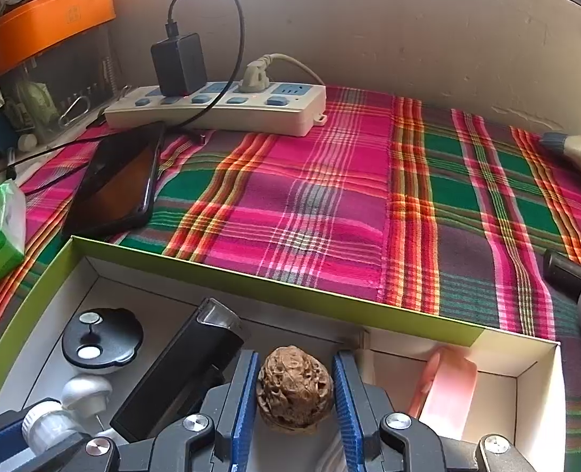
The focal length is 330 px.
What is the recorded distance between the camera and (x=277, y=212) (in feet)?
0.68

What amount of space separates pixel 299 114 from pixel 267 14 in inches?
8.42

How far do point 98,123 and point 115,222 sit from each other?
0.27 m

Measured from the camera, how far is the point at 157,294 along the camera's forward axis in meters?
0.16

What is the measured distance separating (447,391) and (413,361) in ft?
0.09

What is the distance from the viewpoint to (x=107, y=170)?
0.25m

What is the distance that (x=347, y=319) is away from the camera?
123mm

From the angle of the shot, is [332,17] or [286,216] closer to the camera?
[286,216]

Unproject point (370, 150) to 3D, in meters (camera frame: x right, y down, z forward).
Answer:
(0.066, -0.073, 0.263)

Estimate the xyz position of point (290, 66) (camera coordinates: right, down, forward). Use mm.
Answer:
(0, -205, 357)

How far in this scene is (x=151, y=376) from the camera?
105 millimetres

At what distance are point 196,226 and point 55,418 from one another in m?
0.14

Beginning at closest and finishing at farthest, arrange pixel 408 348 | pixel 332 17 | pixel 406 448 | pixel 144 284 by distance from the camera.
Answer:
pixel 406 448 → pixel 408 348 → pixel 144 284 → pixel 332 17

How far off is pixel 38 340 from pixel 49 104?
394 mm

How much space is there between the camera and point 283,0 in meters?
0.34

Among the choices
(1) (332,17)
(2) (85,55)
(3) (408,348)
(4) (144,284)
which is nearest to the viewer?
(3) (408,348)

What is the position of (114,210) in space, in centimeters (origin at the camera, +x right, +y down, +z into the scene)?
(-12.5, -2.1, 21.0)

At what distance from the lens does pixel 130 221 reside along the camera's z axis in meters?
0.20

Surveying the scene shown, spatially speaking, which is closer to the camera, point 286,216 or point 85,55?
point 286,216

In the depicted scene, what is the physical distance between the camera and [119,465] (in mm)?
56

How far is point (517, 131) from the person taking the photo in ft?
1.02

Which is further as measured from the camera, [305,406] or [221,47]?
[221,47]

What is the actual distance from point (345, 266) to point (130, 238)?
0.457ft
